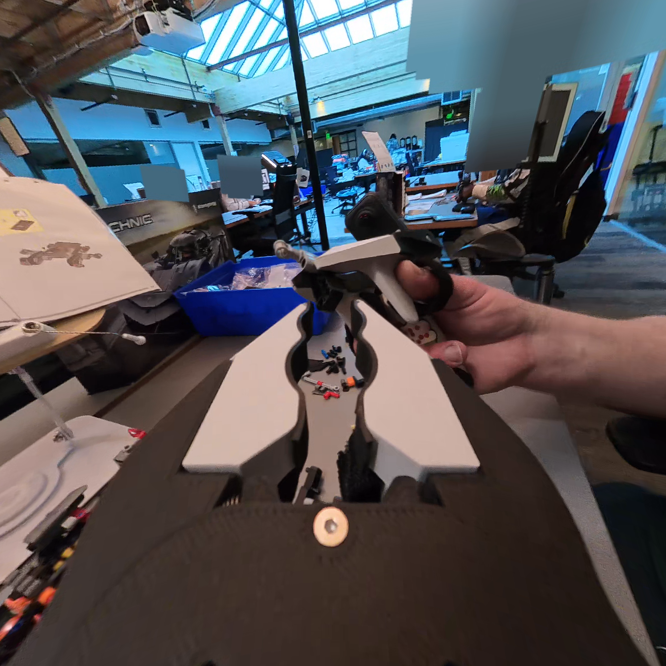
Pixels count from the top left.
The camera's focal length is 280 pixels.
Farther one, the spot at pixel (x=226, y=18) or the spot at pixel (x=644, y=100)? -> spot at pixel (x=226, y=18)
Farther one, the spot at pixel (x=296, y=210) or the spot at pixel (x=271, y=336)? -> spot at pixel (x=296, y=210)
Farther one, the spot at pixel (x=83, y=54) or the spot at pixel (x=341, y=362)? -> spot at pixel (x=83, y=54)
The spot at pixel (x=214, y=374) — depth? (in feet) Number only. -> 0.3
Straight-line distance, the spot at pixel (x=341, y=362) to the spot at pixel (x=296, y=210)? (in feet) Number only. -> 10.7
